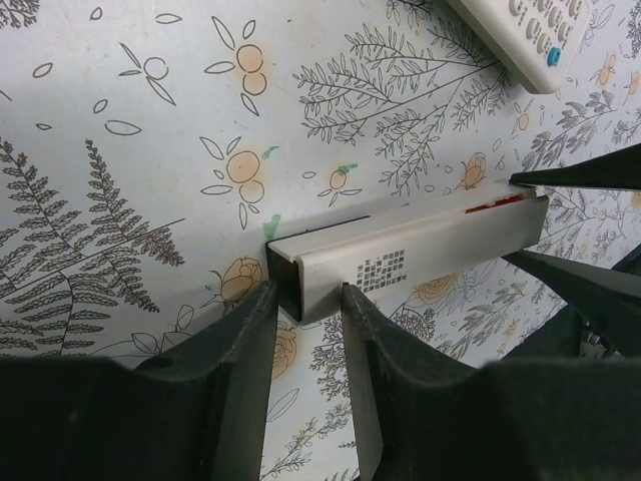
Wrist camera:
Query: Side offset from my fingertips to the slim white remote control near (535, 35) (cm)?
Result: right by 10.1 centimetres
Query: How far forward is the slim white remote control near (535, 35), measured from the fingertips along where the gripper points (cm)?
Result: about 10.2 centimetres
